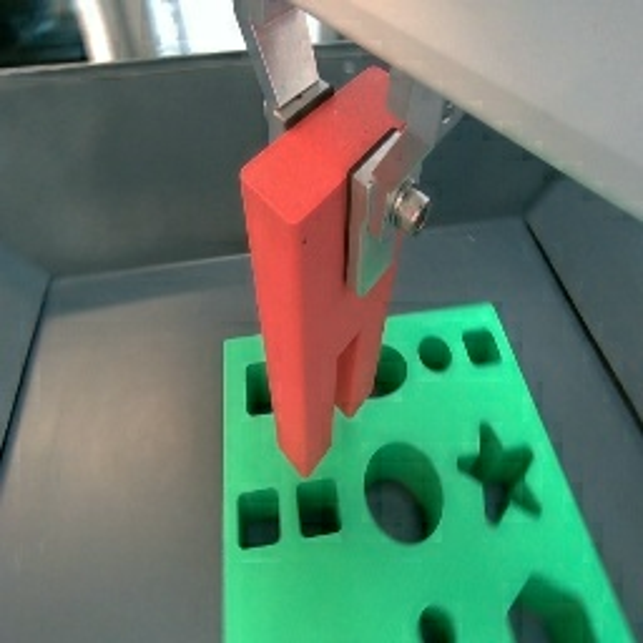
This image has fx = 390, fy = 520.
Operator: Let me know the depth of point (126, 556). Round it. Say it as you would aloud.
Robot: twenty-eight centimetres
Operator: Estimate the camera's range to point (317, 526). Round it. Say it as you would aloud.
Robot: twenty-nine centimetres
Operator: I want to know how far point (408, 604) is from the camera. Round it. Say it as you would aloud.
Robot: twenty-three centimetres
